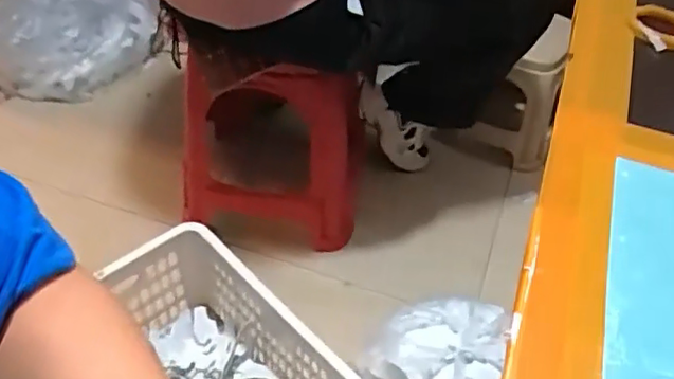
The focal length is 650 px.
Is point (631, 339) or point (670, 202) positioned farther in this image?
point (670, 202)

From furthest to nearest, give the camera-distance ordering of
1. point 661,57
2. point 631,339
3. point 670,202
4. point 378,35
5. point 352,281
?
point 352,281 → point 378,35 → point 661,57 → point 670,202 → point 631,339

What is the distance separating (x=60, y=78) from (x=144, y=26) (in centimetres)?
23.5

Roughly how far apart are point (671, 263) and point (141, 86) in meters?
1.445

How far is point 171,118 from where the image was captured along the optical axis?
155.0 cm

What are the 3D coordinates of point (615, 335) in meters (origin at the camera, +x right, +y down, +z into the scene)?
(0.148, 0.077, 0.336)

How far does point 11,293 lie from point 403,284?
1.012 meters

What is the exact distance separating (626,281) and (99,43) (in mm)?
1460

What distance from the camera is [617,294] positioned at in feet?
1.154

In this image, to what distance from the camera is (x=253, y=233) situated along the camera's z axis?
4.383ft

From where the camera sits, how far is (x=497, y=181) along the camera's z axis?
150.8cm

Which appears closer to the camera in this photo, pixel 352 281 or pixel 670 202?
pixel 670 202

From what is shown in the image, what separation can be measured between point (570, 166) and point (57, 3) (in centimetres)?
140.6

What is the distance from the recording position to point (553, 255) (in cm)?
37.9

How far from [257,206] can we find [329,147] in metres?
0.306

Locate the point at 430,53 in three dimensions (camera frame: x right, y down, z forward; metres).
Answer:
(0.182, -0.265, 1.233)

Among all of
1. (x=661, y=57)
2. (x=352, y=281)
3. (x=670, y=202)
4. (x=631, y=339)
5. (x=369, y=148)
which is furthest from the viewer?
(x=369, y=148)

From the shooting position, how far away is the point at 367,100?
137.3 centimetres

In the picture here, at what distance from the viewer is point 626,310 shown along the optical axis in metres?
0.346

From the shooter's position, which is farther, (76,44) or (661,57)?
(76,44)

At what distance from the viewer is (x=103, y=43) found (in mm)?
1566

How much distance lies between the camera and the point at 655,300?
1.153 ft

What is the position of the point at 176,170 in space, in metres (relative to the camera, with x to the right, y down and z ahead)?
(-0.354, -0.044, 1.479)
